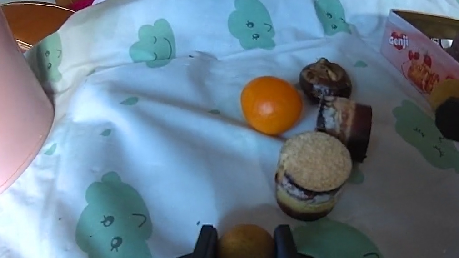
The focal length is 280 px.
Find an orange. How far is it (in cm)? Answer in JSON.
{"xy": [271, 104], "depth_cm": 15.5}
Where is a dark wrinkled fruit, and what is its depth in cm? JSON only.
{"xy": [321, 79], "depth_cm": 18.0}
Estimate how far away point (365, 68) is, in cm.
21.0
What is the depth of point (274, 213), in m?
0.136
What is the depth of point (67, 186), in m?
0.151
